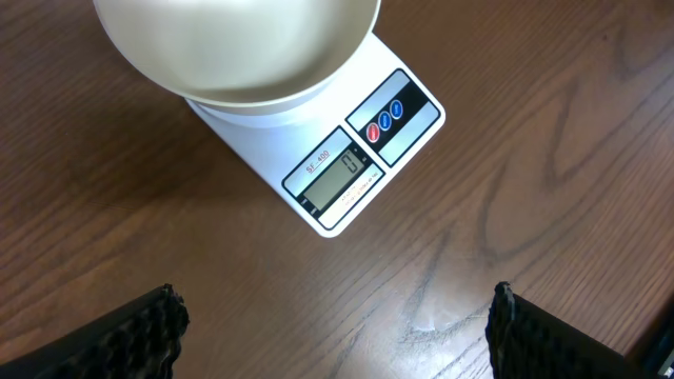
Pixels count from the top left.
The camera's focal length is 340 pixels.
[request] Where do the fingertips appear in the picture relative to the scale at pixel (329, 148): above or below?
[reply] below
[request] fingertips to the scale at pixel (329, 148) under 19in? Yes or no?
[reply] yes
